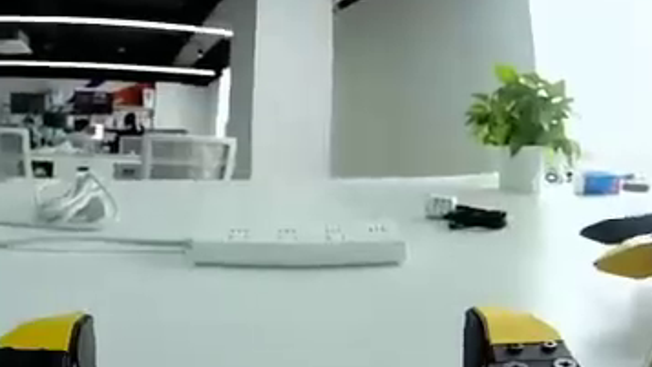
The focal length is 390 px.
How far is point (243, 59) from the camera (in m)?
3.206
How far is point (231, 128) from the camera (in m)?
3.386
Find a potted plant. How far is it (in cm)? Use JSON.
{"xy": [519, 117], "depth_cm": 88.5}
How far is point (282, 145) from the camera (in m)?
3.053
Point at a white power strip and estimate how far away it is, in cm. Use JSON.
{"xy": [324, 243], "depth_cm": 34.6}
